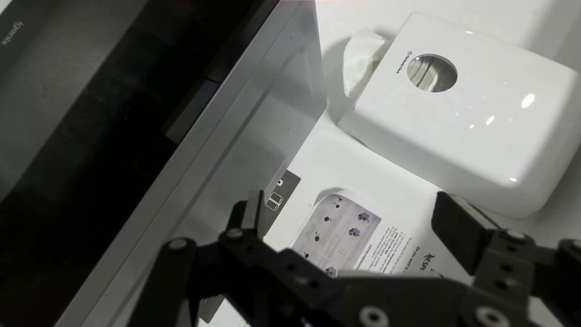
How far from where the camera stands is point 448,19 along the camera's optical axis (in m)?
0.712

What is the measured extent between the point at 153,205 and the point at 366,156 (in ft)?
1.650

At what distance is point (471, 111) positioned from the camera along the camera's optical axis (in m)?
0.501

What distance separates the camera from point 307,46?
0.331 m

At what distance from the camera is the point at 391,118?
0.524 meters

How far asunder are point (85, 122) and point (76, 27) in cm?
10.0

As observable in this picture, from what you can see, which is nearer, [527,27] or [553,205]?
[553,205]

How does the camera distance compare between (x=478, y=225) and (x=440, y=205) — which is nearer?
(x=478, y=225)

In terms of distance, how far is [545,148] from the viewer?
1.556ft

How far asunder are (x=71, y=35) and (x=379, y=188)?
0.545m

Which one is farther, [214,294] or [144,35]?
[144,35]

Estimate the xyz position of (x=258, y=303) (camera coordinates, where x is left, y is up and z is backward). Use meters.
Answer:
(0.010, -0.041, -0.098)

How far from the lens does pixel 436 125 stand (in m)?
0.509

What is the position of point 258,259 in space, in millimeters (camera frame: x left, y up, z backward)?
(10, -28, -99)

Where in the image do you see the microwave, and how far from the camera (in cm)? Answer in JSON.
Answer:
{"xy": [236, 132], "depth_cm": 28.8}

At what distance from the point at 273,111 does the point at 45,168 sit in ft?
0.651

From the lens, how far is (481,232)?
0.130 meters

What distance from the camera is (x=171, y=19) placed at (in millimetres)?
276
